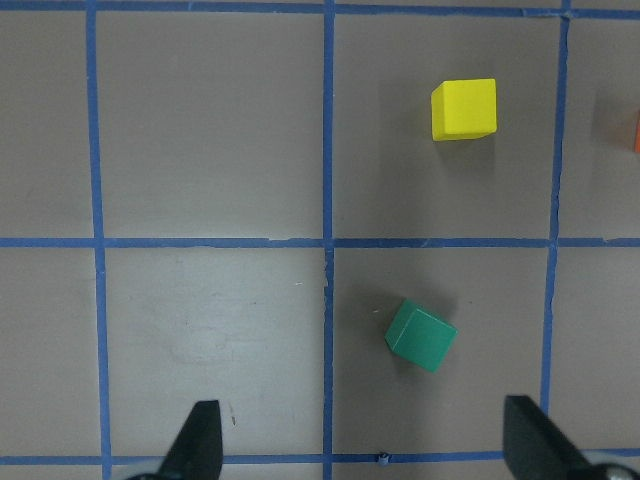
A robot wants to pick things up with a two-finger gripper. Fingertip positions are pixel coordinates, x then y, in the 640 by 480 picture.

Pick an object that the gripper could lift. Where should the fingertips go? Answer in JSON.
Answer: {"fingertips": [[388, 302], [445, 362]]}

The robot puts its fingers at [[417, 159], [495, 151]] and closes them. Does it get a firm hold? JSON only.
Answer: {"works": false, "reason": "slips"}

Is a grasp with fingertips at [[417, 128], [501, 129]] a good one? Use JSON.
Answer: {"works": true}

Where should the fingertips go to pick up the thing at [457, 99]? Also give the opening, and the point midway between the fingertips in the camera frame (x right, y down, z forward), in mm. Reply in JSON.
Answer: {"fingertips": [[451, 76], [468, 149]], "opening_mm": 74, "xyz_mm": [138, -128, 464]}

